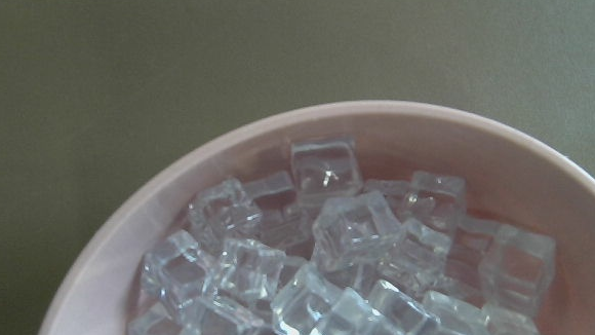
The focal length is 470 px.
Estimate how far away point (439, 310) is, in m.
0.17
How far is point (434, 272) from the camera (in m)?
0.17
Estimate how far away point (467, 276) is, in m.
0.18
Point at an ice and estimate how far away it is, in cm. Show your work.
Location: (517, 267)
Edge pixels: (504, 305), (530, 232)
Span in the image = √((530 − 504)² + (305 − 232)²) = 77 px
Real span ≈ 2.9 cm
Distance from the camera = focal length × real span / span in the image = 470 × 2.9 / 77 = 17.7 cm
